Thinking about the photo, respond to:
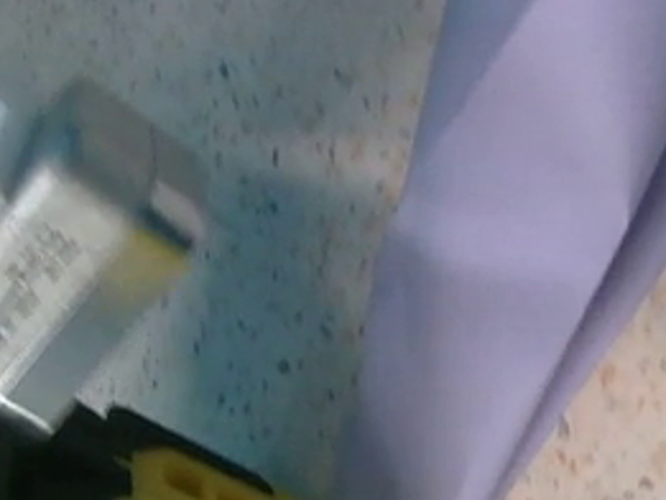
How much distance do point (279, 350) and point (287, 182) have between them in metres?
0.039

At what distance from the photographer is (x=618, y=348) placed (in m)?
0.173

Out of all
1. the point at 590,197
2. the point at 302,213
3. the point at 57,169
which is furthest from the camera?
the point at 302,213

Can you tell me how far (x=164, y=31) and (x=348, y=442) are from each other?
0.396ft

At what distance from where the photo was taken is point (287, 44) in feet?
0.764

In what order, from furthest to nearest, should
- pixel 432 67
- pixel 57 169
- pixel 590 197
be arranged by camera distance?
pixel 432 67
pixel 590 197
pixel 57 169

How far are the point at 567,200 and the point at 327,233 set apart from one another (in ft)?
0.217

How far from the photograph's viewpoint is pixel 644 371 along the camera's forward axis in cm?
16.9

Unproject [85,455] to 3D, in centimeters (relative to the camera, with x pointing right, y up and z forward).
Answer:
(-4.3, -3.6, 17.7)

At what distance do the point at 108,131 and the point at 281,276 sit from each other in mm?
95

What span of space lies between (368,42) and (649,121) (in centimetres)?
7.7

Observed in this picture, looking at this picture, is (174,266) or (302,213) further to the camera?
(302,213)

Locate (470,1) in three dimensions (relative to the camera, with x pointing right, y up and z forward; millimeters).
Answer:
(27, 49, 197)

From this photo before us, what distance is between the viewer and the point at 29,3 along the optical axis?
312mm

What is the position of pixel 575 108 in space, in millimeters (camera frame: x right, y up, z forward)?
(40, 23, 163)

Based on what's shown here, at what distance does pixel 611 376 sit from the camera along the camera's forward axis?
0.569 feet

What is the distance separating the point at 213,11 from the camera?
252mm

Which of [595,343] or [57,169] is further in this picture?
[595,343]

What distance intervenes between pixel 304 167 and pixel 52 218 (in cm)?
10.3

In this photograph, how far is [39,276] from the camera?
13.3cm

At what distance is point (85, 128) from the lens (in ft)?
0.449

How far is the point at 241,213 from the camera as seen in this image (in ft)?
0.791

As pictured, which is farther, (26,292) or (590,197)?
(590,197)
